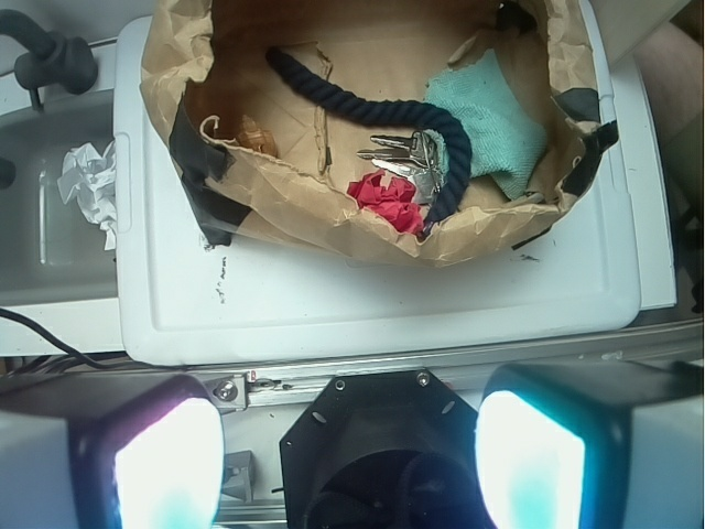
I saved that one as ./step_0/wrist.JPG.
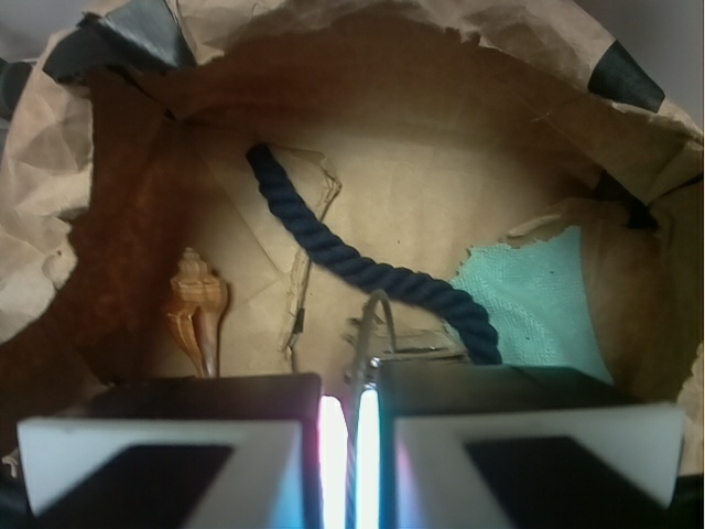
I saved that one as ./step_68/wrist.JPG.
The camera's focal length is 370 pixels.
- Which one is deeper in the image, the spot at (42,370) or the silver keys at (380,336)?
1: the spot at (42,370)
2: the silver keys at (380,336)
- 2
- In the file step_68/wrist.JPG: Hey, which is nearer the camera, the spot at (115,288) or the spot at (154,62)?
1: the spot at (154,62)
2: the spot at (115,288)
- 1
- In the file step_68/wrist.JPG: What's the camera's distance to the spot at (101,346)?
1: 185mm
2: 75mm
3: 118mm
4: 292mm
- 1
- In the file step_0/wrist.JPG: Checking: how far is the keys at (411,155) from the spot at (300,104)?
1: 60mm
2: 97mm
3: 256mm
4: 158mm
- 2
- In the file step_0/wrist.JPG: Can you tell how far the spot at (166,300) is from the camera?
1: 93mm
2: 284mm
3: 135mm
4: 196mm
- 2
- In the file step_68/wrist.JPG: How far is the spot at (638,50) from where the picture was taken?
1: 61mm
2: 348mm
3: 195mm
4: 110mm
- 3
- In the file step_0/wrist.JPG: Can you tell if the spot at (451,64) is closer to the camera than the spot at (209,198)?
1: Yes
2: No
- 2
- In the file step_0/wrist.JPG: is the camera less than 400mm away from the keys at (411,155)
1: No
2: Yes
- 2
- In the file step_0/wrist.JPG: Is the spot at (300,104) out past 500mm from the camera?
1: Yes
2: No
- 2
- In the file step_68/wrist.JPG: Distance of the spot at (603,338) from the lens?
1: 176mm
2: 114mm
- 1
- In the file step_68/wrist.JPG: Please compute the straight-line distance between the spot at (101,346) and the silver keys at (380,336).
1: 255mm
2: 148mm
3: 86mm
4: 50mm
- 2
